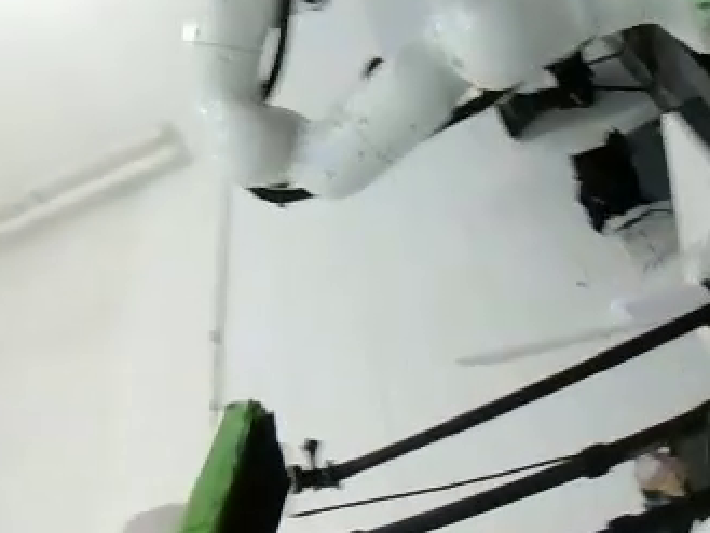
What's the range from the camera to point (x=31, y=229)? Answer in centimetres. roughly 594.5cm
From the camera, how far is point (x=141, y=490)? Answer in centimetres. roughly 375.5cm
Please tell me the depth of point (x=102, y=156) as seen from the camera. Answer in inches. roughly 224.1in
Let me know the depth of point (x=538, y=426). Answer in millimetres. roughly 3090mm
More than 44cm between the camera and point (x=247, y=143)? yep
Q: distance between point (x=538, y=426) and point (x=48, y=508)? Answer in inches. roughly 103.4in
